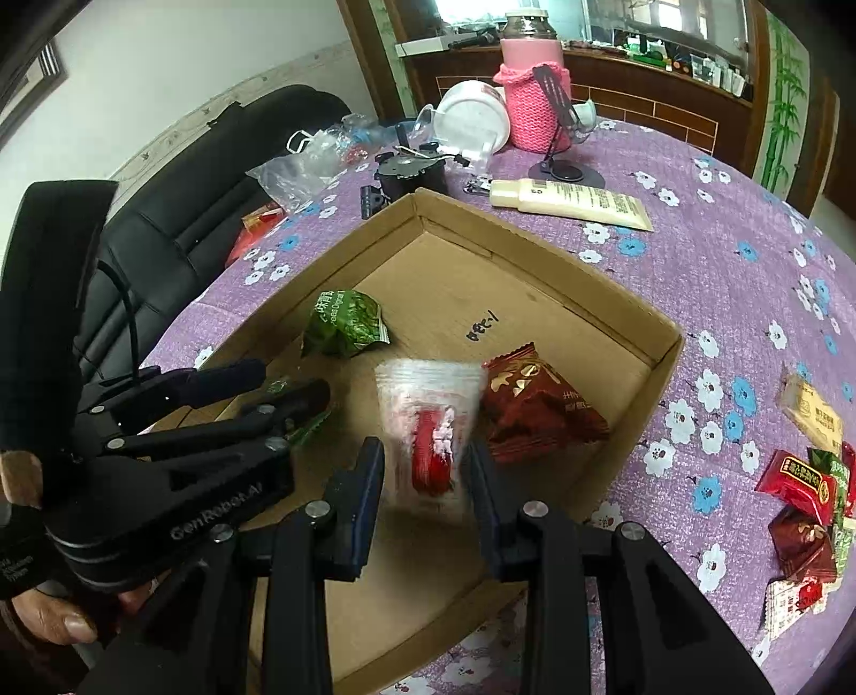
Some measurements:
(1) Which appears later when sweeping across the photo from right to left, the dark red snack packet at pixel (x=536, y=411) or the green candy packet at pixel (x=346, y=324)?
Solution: the green candy packet
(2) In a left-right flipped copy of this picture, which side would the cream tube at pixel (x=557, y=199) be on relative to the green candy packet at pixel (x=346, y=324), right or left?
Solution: left
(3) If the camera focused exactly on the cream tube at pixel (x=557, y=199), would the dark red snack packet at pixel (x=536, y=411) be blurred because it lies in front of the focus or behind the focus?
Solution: in front of the focus
